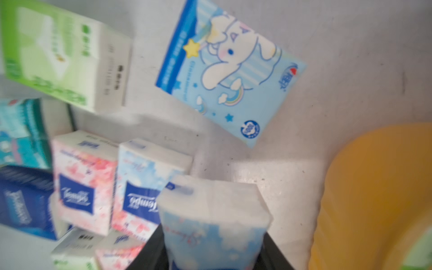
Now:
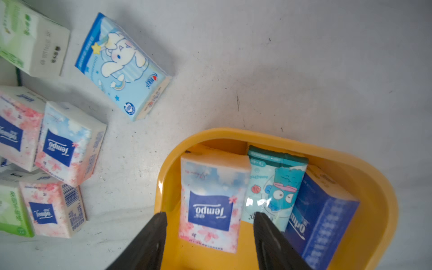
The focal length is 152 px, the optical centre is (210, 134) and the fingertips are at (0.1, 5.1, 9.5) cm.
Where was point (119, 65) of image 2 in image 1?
[232, 65]
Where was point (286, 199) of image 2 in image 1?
out of view
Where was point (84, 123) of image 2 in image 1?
[173, 163]
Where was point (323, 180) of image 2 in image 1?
out of view
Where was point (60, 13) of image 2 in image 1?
[116, 19]
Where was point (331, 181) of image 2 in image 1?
out of view
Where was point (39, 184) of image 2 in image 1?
[121, 250]
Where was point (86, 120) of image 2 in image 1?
[173, 158]
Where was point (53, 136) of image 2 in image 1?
[135, 190]
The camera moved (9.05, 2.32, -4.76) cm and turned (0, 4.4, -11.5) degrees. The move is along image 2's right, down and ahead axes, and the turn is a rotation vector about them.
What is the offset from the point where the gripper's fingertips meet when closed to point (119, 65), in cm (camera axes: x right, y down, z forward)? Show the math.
In image 1: (232, 65)
Lens distortion: small
With the camera's turn undone = (232, 65) rotated by (0, -4.4, 11.5) degrees = (233, 70)
Shift in x = 233 - 119 = 114 px
Pixels from centre = 233 - 210 = 23 px
Depth = (focal length * move right - pixels from centre * move ahead) / shift = (152 * 9.05 - 23 * (-4.76)) / 114 = (1375.6 - (-109.48)) / 114 = 1485.08 / 114 = 13.0 cm
Right of the camera ≈ -7.8 cm
Down from the camera ≈ -5.6 cm
From the fingertips = (right, down, depth) - fingertips = (-7.8, -5.6, 13.0) - (0.1, 5.1, 9.5) = (-7.9, -10.7, 3.5) cm
Would the fingertips close on that exact spot? no
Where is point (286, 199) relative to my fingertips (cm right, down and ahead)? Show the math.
In image 1: out of view, so can't triangulate
Depth ≈ 13.6 cm
Right of the camera ≈ 6.8 cm
Down from the camera ≈ 5.4 cm
From the fingertips = (right, down, depth) - fingertips = (6.8, 5.4, 13.6) - (0.1, 5.1, 9.5) = (6.7, 0.3, 4.1) cm
Would the fingertips close on that exact spot? no
